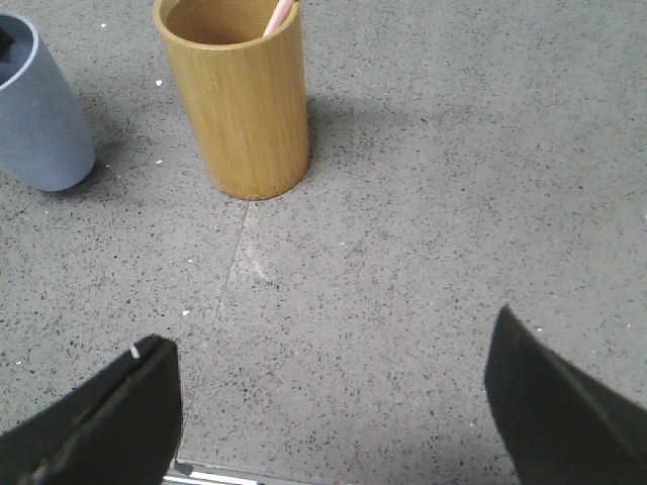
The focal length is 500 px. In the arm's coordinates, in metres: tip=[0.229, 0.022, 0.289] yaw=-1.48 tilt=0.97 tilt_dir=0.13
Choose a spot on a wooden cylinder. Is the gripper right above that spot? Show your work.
Wooden cylinder: pixel (241, 80)
Where the gripper would land: below the picture
Error right in the picture: about -0.050 m
Error up in the picture: about 0.186 m
Picture right, in the arm's axes = (cos(yaw), sin(yaw)) = (cos(-1.48), sin(-1.48)) = (0.091, -0.996)
Picture up, in the arm's axes = (-sin(yaw), cos(yaw)) = (0.996, 0.091)
Move = error right * picture right + error up * picture up = -0.050 * (0.091, -0.996) + 0.186 * (0.996, 0.091) = (0.181, 0.067) m
Goal = tip + move = (0.229, 0.022) + (0.181, 0.067) = (0.410, 0.089) m
Length of the move = sqrt(0.181^2 + 0.067^2) = 0.193 m
Lined up (within 0.02 m)? 0.193 >= 0.02, so no
